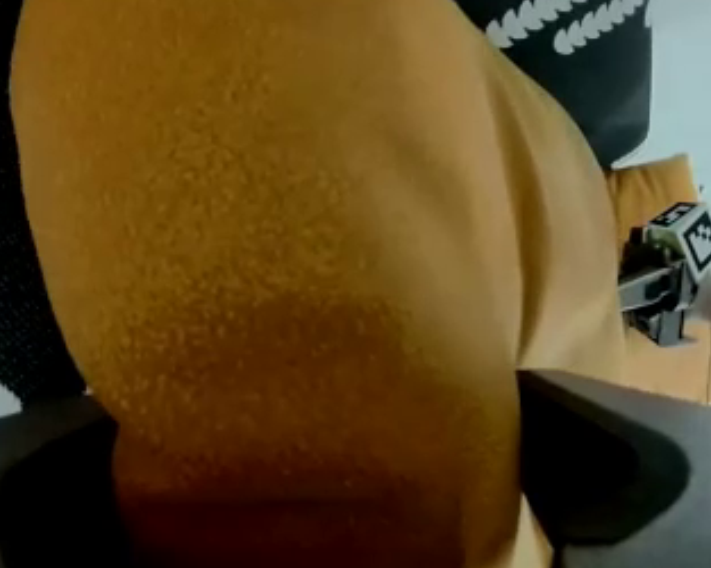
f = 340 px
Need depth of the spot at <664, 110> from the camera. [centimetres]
Around 53.2 cm.
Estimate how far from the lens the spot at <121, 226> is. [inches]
The spot at <121, 226> sits about 2.5 in away.
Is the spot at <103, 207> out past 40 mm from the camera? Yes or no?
Yes.
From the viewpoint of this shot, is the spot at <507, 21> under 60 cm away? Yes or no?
Yes.
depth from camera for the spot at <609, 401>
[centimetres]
The camera is 7.0 cm from the spot at <609, 401>.
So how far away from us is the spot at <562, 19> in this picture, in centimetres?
About 24.9 cm.
